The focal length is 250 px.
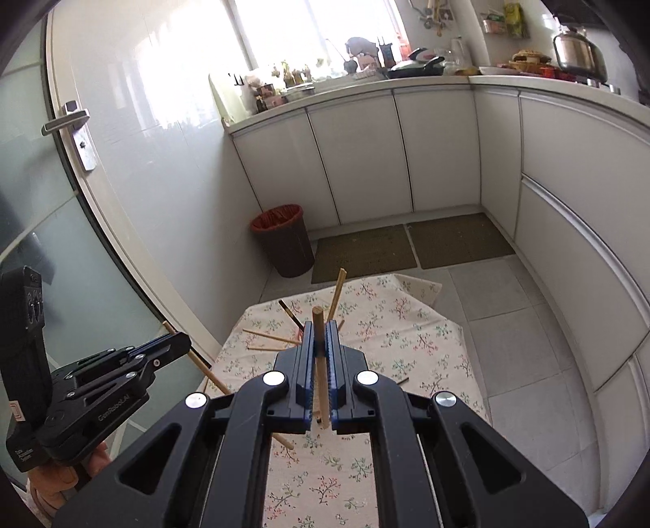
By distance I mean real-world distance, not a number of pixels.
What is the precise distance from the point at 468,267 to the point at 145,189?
1242 millimetres

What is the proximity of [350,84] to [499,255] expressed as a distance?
1298 millimetres

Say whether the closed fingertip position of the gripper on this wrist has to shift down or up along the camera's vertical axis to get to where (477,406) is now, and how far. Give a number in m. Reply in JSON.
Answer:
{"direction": "down", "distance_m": 0.217}

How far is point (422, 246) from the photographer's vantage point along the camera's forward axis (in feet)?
3.79

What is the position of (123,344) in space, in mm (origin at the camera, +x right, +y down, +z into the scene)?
(-406, 155, 380)

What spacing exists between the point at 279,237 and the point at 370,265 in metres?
0.44

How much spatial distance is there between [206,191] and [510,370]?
1259 mm

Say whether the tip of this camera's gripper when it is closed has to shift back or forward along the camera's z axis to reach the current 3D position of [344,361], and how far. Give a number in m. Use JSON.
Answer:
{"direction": "back", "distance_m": 0.037}

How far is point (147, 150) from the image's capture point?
582 mm

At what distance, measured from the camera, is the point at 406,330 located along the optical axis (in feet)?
1.76

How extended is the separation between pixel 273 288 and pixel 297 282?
12.7 cm

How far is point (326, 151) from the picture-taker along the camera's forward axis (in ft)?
3.60

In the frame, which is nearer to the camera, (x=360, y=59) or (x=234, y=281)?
(x=234, y=281)

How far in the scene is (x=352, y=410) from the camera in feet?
0.23

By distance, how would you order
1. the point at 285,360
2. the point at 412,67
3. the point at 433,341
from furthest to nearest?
the point at 412,67 → the point at 433,341 → the point at 285,360

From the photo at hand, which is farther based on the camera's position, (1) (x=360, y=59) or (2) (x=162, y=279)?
(1) (x=360, y=59)

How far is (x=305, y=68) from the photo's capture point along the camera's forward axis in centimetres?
128.0

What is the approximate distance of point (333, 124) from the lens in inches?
39.71

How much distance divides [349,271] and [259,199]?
2.038 feet

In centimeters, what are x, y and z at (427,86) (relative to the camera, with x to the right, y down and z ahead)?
(47.7, -81.5, 82.4)

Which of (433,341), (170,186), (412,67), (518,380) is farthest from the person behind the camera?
(412,67)

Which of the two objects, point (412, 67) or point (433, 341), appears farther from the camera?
point (412, 67)

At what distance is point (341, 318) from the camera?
0.61 m

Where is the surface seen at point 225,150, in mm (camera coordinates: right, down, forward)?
(-449, -558, 1029)

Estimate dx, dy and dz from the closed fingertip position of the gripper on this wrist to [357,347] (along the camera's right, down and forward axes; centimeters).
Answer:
(8.3, 14.0, 41.3)

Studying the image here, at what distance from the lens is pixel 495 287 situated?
82.5cm

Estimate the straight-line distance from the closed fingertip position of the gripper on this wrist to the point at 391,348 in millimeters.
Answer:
436
